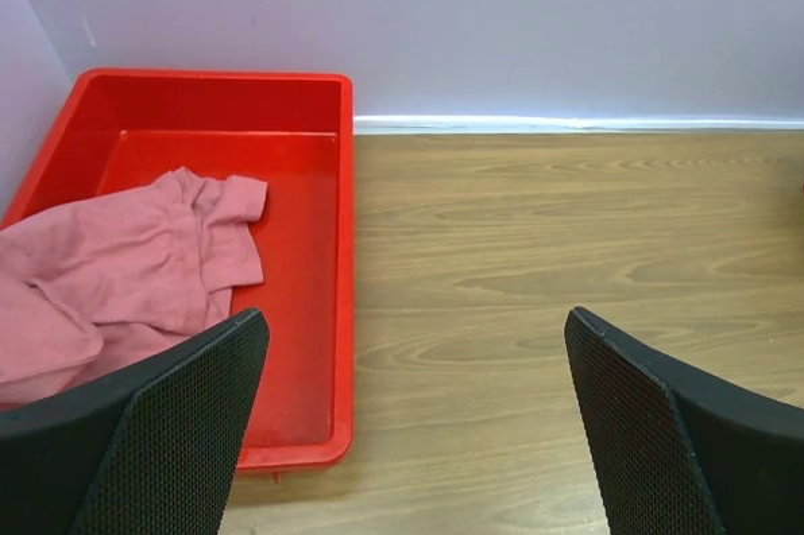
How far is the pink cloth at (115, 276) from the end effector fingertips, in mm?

384 mm

